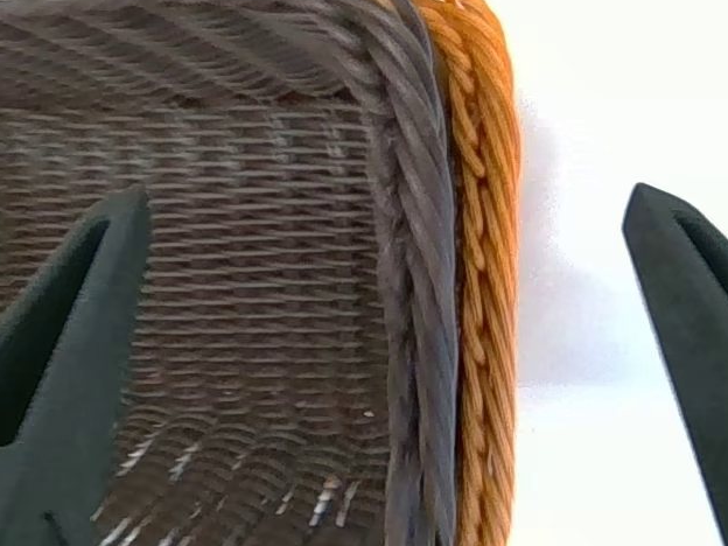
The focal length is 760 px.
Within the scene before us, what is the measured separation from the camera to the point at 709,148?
29.2 centimetres

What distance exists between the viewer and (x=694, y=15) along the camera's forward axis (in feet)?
0.94

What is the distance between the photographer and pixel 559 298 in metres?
0.33

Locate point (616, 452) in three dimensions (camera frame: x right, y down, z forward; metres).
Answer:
(0.106, 0.076, 0.330)

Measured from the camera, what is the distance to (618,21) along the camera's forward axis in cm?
29.6

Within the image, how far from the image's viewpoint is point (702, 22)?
285mm

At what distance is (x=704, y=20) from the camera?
285mm

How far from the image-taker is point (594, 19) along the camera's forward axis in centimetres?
30.0

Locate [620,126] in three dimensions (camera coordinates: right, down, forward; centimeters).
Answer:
(10.1, -5.9, 30.4)

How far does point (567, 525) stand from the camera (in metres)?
0.34

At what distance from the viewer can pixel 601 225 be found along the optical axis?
1.031ft
